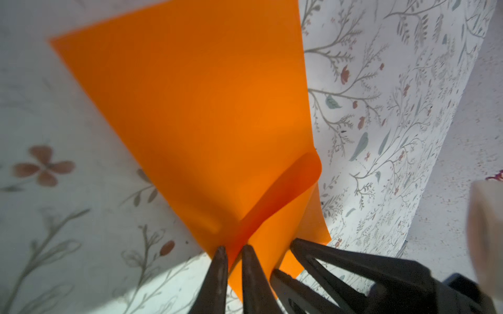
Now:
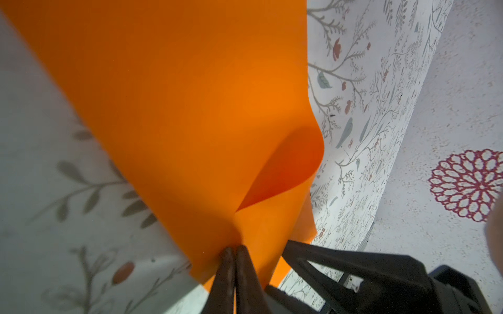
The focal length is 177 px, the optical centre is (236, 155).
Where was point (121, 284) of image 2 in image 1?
[165, 256]
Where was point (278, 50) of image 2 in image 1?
[287, 84]
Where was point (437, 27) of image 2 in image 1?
[476, 33]
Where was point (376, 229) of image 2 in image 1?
[409, 248]
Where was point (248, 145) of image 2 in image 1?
[262, 158]
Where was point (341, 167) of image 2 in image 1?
[357, 179]
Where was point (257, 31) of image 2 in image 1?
[269, 72]
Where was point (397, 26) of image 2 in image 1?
[416, 43]
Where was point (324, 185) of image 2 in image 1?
[338, 195]
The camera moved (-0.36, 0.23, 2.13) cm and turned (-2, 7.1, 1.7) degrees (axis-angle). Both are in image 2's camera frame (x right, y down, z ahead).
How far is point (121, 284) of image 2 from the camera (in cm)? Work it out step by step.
In image 1: (165, 256)
Lens distortion: small, but non-square pixels can throw off triangulation
Depth by eye ≈ 6.2 cm
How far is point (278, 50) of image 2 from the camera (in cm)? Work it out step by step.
In image 1: (287, 84)
Lens distortion: small, but non-square pixels can throw off triangulation
Depth by eye ≈ 7.8 cm
